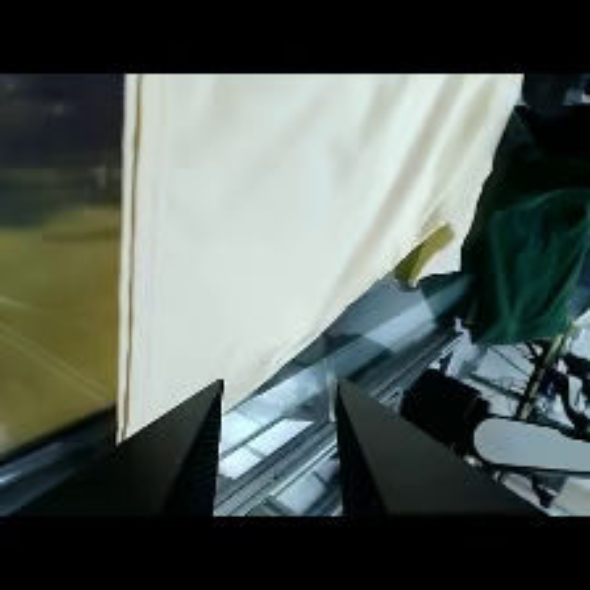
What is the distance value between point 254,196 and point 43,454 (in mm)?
169

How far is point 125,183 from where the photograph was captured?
26.9 centimetres

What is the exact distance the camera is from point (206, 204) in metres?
0.315

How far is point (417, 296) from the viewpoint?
71.7 cm

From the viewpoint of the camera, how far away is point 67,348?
285mm

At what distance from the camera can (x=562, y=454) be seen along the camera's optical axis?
680 mm

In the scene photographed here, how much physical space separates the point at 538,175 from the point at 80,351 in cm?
70.5

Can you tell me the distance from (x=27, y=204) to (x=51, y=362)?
0.077m

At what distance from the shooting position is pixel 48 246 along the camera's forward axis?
0.832 feet

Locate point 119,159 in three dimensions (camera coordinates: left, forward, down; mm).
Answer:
(65, 264, -61)

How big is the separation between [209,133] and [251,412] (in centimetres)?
23.6

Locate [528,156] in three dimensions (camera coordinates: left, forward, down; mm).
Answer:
(-330, 824, -194)

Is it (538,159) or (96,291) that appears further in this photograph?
(538,159)

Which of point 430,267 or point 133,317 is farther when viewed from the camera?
point 430,267

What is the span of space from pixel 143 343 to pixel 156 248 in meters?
0.052

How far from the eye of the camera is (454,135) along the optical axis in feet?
1.736

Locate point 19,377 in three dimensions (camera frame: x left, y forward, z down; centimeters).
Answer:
(10.9, 26.9, 3.1)

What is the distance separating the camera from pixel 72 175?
24.8 cm

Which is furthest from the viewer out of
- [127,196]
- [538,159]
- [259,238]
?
[538,159]

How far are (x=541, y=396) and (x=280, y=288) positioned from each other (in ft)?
9.422

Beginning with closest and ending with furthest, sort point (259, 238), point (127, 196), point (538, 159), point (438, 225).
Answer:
point (127, 196) < point (259, 238) < point (438, 225) < point (538, 159)

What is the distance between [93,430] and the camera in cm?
32.3
